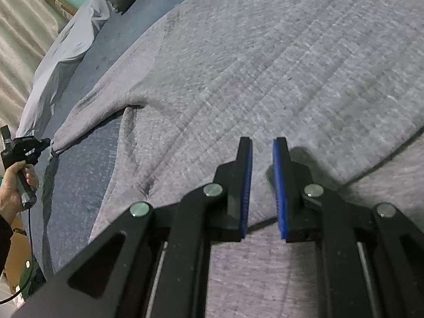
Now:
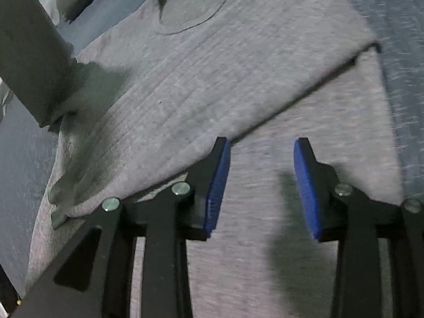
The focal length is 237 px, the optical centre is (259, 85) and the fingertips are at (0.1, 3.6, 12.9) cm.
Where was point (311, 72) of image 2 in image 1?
out of view
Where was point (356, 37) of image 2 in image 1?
out of view
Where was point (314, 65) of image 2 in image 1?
out of view
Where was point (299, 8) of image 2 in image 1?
out of view
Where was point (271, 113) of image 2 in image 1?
out of view
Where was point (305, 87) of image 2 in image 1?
out of view
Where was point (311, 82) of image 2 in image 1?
out of view
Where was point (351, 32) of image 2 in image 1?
out of view
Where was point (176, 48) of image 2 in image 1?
[291, 10]
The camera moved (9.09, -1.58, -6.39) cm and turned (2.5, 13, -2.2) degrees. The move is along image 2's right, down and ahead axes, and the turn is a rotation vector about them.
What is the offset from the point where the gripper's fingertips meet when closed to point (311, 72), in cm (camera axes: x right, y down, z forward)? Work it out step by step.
Match in image 1: out of view, so can't triangulate
Depth by eye ≈ 19.5 cm
Right of the camera = (x - centre x) · depth / focal length = (311 - 259) · 19.5 / 237 = 4.3 cm
Down from the camera = (y - centre y) · depth / focal length = (72 - 85) · 19.5 / 237 = -1.1 cm
From the fingertips = (right, down, depth) - fingertips = (4.3, -1.1, 19.5) - (0.1, 3.6, 12.9) = (4.2, -4.7, 6.6) cm
If I closed now, would that point be between the fingertips? no
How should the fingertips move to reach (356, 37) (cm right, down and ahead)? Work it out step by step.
Match in image 1: out of view, so can't triangulate
Depth by eye ≈ 19.6 cm
Right of the camera ≈ 8.6 cm
Down from the camera ≈ -4.3 cm
From the fingertips = (right, down, depth) - fingertips = (8.6, -4.3, 19.6) - (0.1, 3.6, 12.9) = (8.5, -7.9, 6.7) cm
If I closed now, would that point be between the fingertips? no
